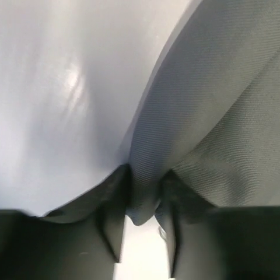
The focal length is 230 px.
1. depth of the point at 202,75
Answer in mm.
approximately 110 millimetres
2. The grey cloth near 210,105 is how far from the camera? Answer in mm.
approximately 117 millimetres
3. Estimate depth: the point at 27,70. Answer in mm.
approximately 108 millimetres
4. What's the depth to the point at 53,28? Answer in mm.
approximately 99 millimetres
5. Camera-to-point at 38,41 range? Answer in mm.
approximately 102 millimetres
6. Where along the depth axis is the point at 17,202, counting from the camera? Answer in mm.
approximately 156 millimetres
